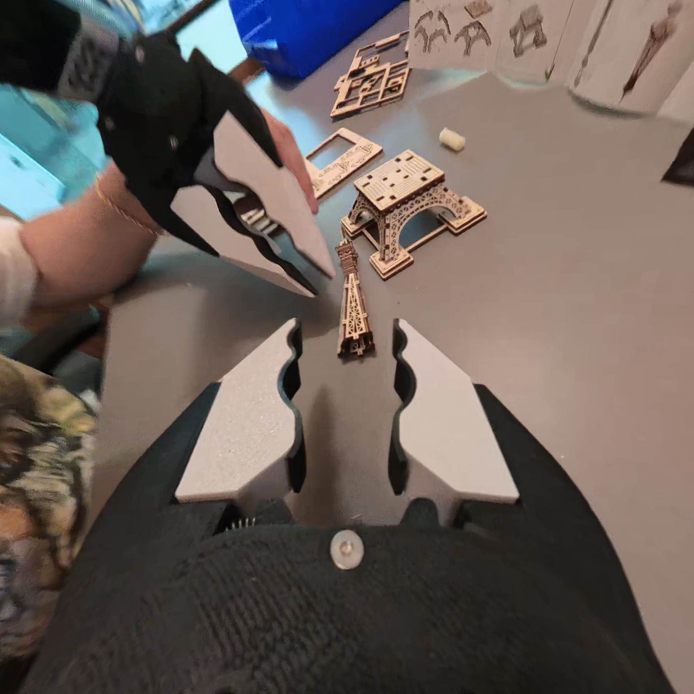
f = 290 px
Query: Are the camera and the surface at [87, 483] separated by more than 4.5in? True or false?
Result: true
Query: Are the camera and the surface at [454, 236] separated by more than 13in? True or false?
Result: false
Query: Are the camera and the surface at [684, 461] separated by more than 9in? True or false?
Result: false
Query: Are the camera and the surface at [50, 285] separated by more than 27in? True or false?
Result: false
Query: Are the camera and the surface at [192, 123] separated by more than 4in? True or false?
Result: true
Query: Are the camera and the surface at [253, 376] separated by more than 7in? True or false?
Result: false
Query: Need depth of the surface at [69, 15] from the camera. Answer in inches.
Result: 4.8
